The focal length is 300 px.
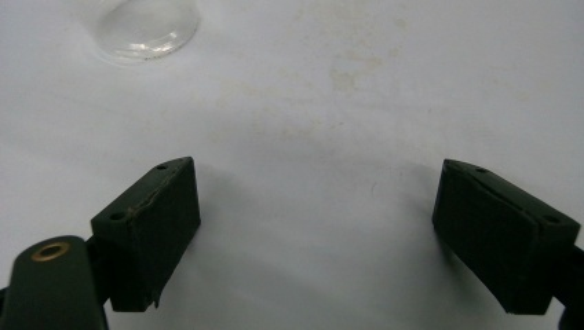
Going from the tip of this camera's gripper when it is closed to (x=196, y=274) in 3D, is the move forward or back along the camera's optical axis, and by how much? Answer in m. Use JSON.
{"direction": "back", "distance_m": 0.018}

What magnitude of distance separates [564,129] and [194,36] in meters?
0.167

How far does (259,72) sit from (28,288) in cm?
11.0

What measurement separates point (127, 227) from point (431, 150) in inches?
4.22

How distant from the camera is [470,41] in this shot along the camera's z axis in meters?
0.146

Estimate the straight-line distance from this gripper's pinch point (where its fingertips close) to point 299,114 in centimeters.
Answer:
3.0

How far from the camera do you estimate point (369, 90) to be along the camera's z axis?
13.0 cm

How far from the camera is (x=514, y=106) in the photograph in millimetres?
129

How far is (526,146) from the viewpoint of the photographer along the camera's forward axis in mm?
120

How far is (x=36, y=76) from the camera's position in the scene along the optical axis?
129mm

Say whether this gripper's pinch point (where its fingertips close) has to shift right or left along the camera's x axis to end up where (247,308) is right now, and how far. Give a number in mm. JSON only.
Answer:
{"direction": "left", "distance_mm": 22}

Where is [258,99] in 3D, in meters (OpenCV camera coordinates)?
(-0.014, -0.027, 0.126)

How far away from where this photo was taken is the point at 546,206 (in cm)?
6.3

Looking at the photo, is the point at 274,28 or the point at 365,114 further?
the point at 274,28

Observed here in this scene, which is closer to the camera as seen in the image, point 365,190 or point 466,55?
point 365,190

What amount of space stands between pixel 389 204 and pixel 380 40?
0.084 meters

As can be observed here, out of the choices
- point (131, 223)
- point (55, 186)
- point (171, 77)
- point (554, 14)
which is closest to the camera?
point (131, 223)

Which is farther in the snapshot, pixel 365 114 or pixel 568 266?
pixel 365 114

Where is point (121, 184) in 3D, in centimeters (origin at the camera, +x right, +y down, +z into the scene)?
(-6.1, 0.7, 10.7)

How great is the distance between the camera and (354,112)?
12.5cm

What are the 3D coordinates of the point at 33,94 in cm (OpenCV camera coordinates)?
(-10.8, -3.0, 12.4)

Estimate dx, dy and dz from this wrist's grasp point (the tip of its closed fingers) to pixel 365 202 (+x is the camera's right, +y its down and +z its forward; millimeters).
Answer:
(18, 7, -6)

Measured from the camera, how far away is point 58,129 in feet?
0.383

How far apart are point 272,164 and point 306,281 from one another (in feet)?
0.141

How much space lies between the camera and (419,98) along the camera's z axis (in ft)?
0.423

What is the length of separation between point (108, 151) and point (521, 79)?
0.180 meters

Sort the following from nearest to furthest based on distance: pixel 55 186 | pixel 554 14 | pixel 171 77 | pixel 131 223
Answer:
1. pixel 131 223
2. pixel 55 186
3. pixel 171 77
4. pixel 554 14
